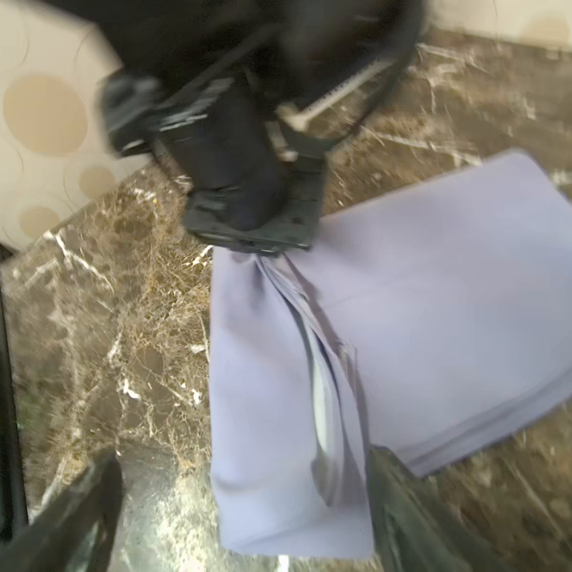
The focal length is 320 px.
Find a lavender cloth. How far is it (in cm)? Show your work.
Location: (459, 302)
Endpoints: (374, 200), (460, 458)
Size in pixels = sqrt((460 - 374)^2 + (458 - 200)^2) = 272 px
Actual size: about 22.0 cm
Distance = focal length * actual size / size in pixels = 320 * 22.0 / 272 = 25.9 cm
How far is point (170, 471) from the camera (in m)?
0.247
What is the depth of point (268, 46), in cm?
12.6
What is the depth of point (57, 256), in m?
0.437
